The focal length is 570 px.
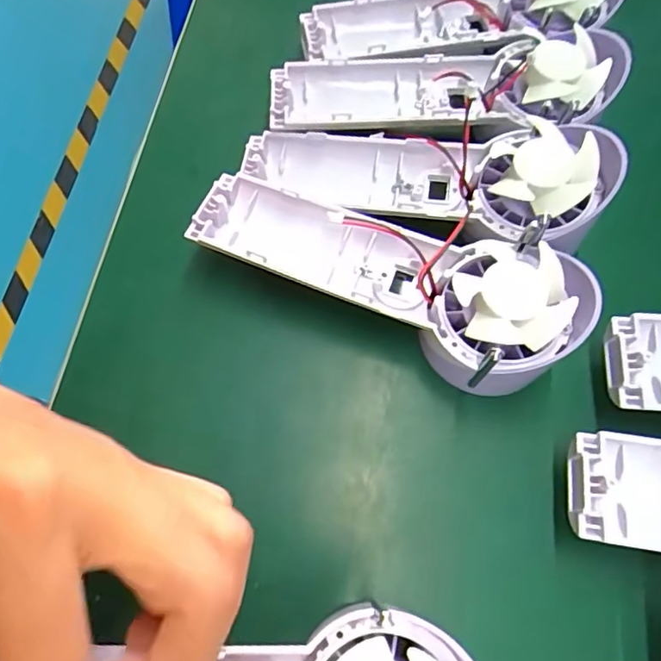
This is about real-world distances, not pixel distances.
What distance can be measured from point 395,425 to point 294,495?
0.054 metres

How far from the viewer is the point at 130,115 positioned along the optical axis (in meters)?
1.374

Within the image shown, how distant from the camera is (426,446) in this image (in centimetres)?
25.5

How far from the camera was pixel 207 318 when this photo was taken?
286 mm

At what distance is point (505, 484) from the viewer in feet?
0.811

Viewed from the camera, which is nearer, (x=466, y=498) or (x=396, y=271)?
(x=466, y=498)

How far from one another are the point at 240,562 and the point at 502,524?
12.8cm

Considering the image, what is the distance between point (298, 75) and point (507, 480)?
0.753ft

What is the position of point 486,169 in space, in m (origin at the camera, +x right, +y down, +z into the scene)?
(0.076, -0.079, 0.281)

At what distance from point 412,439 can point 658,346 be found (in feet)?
0.376

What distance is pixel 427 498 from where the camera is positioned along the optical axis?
0.811 feet

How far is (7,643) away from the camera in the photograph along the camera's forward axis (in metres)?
0.132

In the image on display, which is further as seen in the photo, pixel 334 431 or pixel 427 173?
pixel 427 173

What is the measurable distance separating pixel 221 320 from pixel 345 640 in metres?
0.154

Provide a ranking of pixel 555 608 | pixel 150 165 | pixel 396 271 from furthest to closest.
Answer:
pixel 150 165, pixel 396 271, pixel 555 608

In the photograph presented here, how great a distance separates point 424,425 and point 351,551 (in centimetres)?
6.3

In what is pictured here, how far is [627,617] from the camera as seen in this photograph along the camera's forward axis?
230 mm

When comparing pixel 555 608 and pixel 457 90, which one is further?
pixel 457 90

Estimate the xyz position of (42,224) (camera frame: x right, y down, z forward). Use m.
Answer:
(-0.576, -0.212, 1.143)

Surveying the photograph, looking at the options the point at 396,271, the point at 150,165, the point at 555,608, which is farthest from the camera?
the point at 150,165

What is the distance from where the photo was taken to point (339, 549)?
244 millimetres

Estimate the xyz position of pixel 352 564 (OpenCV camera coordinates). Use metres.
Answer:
(0.009, 0.098, 0.242)

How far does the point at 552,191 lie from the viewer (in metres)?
0.254
